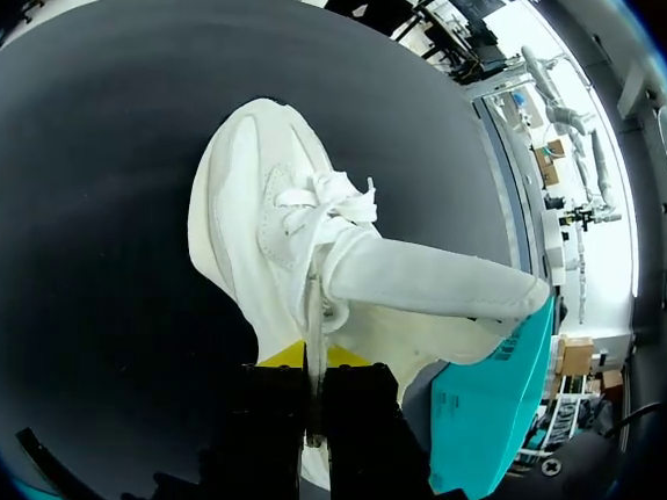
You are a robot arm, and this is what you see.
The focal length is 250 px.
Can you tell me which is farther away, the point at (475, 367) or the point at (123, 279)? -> point at (475, 367)
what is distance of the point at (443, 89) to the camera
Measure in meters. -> 0.497
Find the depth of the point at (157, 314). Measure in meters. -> 0.136
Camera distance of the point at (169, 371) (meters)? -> 0.133
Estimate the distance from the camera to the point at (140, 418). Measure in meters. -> 0.109
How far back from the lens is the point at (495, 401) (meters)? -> 0.202
